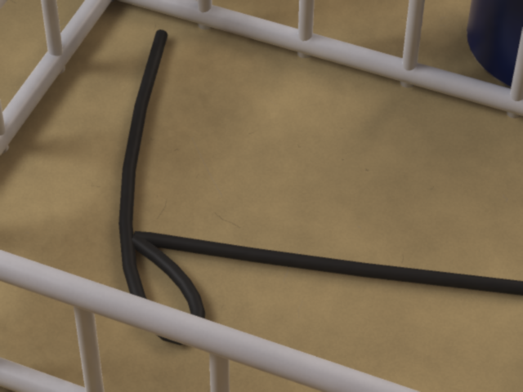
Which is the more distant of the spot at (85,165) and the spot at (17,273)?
The spot at (85,165).

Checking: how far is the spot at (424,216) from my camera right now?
581 mm.

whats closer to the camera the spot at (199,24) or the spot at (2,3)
The spot at (2,3).

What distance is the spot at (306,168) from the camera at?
597 mm.

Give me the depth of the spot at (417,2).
592 mm.

